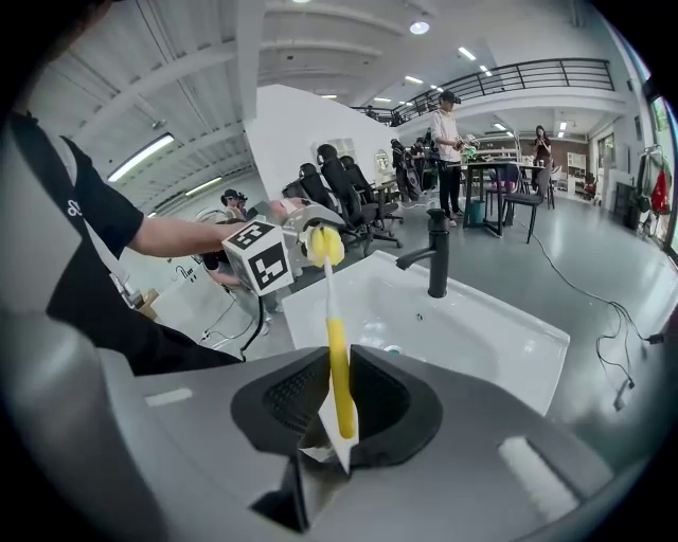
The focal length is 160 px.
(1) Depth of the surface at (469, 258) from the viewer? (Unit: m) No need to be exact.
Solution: 1.1 metres
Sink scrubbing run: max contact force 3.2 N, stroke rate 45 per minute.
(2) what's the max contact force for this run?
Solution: The max contact force is 3.2 N.
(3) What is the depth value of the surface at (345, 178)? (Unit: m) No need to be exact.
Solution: 1.3 metres
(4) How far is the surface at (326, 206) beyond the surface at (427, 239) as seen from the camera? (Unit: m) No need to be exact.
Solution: 0.3 metres
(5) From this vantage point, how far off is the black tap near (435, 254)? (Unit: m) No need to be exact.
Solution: 0.3 metres
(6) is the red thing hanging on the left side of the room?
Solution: No, it's on the right side.
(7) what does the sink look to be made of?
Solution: Glossy ceramic, by the look of it.
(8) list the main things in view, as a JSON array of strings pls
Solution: ["gripper", "brush", "sink", "tap", "cube with black-and-white markers", "office chairs", "tables", "people", "cables on floor", "ceiling lights", "upper-level railing"]
